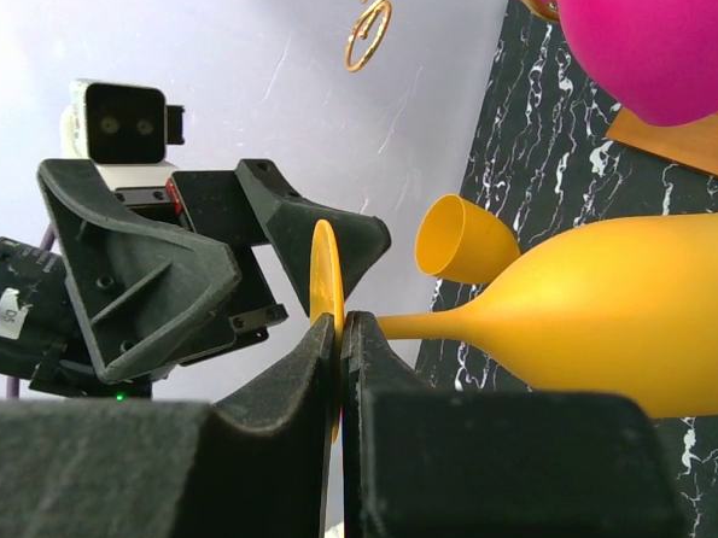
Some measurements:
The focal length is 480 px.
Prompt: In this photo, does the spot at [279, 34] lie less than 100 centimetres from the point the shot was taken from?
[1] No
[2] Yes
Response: 2

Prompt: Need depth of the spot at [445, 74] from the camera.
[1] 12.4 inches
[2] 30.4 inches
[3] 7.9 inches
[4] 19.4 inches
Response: 2

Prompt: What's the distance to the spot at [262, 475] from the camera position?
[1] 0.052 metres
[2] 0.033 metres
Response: 1

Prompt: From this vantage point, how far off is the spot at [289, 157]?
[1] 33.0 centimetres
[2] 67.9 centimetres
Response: 2

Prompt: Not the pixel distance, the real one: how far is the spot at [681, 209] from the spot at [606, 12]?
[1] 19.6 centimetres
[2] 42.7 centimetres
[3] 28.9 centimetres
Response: 3

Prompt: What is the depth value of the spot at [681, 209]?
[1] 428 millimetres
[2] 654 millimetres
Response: 1

